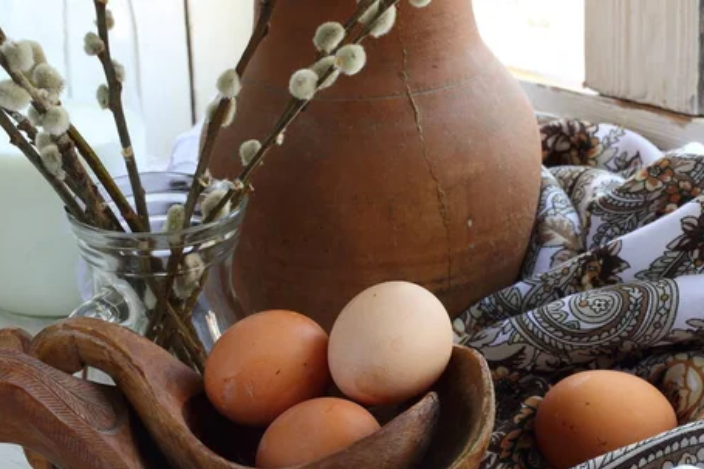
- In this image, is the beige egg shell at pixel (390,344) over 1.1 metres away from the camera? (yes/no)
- No.
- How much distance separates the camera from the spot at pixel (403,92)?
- The camera is 0.851 metres from the spot at pixel (403,92).
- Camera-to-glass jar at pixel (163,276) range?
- 0.773 metres.
